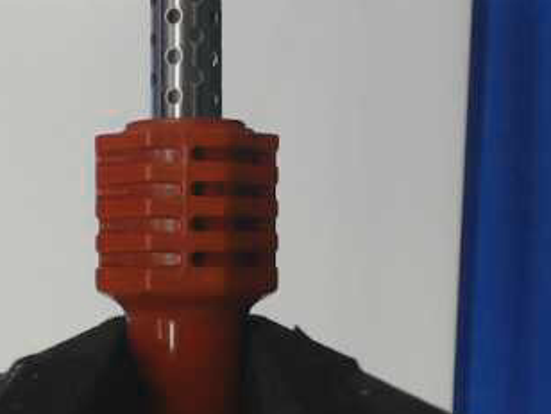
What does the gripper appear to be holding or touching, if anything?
It appears to be holding a red, slotted tool handle between the dark shapes at the bottom.
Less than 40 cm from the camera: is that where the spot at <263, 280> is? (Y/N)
Y
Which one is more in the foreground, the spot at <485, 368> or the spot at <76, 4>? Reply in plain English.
Of the spot at <485, 368> and the spot at <76, 4>, nearest the camera position is the spot at <76, 4>.
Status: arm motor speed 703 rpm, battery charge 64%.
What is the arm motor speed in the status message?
703 rpm
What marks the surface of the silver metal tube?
Rows of round holes
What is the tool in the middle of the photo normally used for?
It is normally used to melt solder to join wires or electronic parts.
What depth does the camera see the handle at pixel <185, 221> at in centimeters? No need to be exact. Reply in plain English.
The handle at pixel <185, 221> is at a depth of 15 cm.
